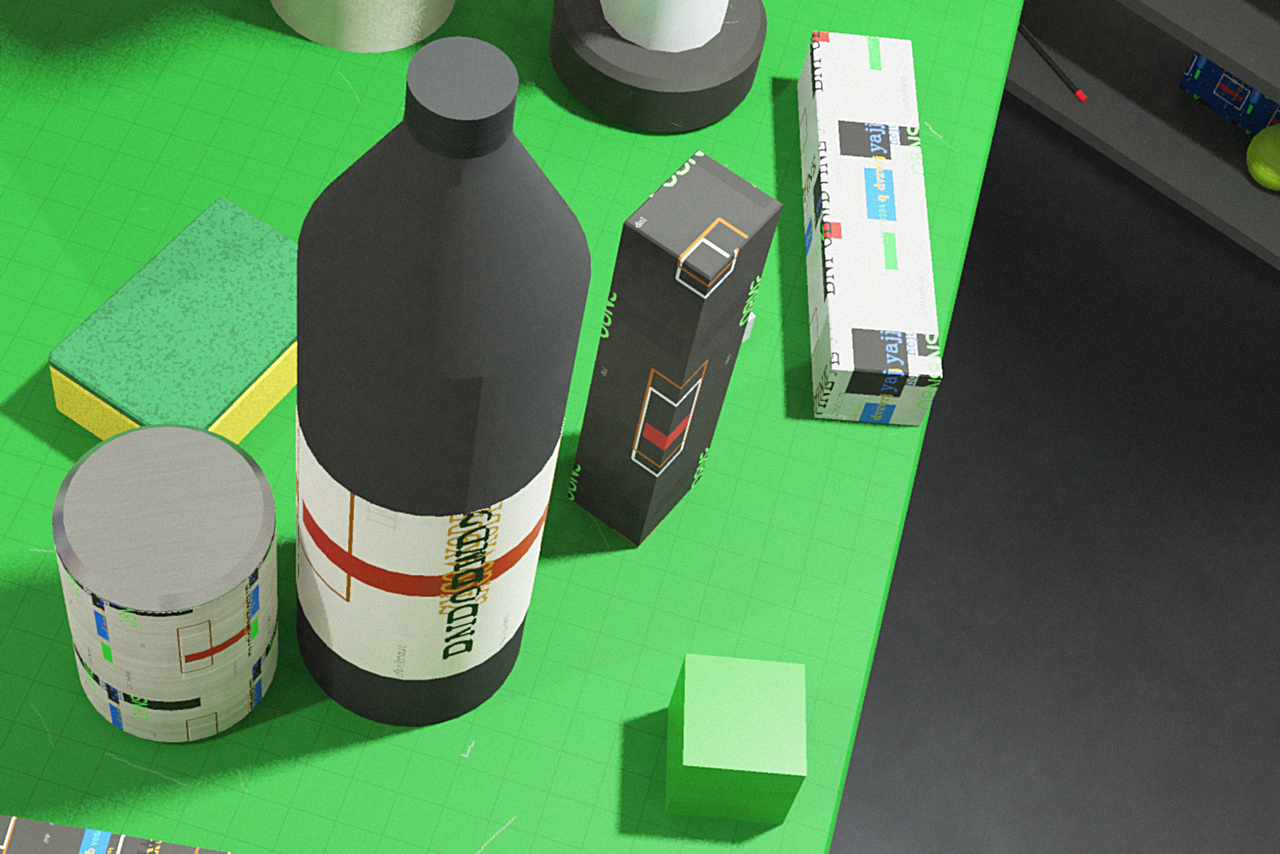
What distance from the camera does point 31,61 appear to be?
3.126 feet

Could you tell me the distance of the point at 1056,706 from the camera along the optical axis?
1.806m

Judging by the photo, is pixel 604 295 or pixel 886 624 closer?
pixel 604 295

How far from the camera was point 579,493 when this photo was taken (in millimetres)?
855

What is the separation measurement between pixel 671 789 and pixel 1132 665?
3.738 ft

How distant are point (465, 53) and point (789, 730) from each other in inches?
12.11

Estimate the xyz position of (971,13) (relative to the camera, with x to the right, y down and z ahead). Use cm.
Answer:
(16.5, -20.6, 105.2)

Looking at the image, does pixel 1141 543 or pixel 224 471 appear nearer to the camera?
pixel 224 471

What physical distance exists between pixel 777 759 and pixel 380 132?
0.362m

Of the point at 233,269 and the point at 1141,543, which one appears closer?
the point at 233,269

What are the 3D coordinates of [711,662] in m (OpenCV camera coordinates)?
(0.026, 0.087, 0.780)

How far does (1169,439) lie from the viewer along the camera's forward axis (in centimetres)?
198.1

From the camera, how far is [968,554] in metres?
1.879

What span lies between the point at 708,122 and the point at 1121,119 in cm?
130.0

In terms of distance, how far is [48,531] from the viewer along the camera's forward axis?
0.823 meters

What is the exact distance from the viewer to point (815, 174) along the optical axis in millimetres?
943

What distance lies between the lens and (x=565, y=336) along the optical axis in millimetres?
623
